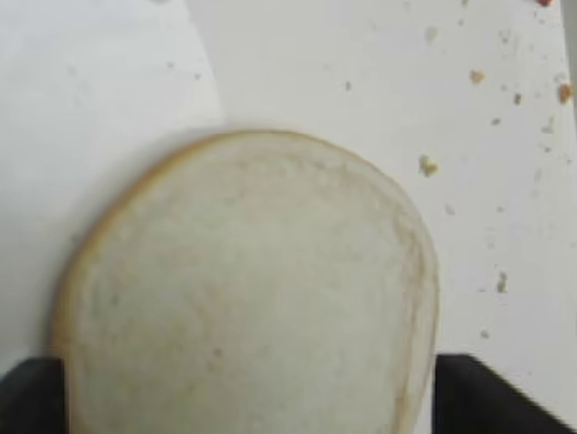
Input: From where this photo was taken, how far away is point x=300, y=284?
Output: 172 millimeters
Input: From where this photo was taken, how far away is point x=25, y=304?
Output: 152 millimeters
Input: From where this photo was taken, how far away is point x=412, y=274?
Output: 192 millimeters
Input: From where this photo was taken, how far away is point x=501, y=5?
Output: 212 millimeters
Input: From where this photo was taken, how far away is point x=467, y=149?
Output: 211 millimeters
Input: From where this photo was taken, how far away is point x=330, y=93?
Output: 185 millimeters
